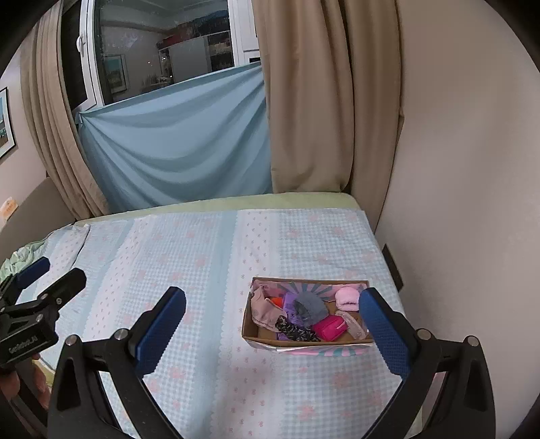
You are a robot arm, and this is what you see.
more distant: the spot at (419, 219) or the spot at (108, 147) - the spot at (108, 147)
the spot at (176, 184) distance from the spot at (147, 82) - 200 cm
magenta pouch position in the image - (329, 330)
sensor-to-blue sheet at (176, 142) distance - 99 cm
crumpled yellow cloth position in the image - not visible
